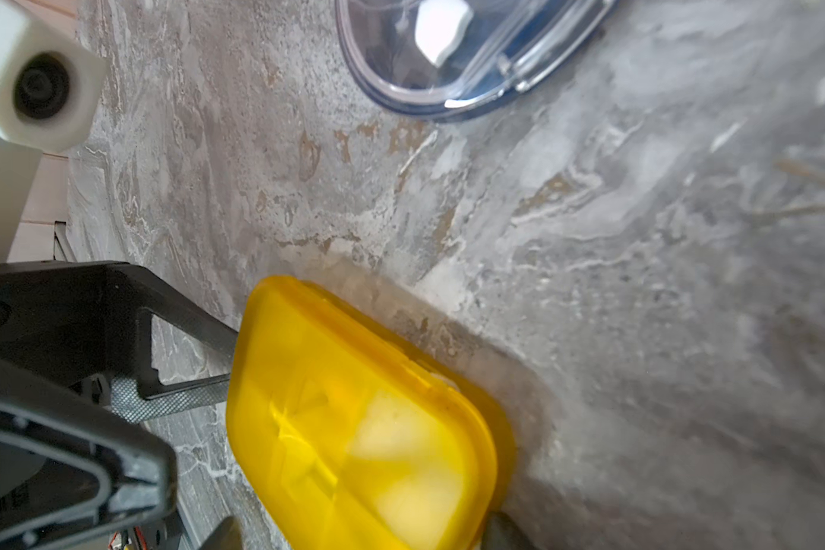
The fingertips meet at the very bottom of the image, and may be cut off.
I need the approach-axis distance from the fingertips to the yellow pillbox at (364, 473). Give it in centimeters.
1.1 centimeters forward.
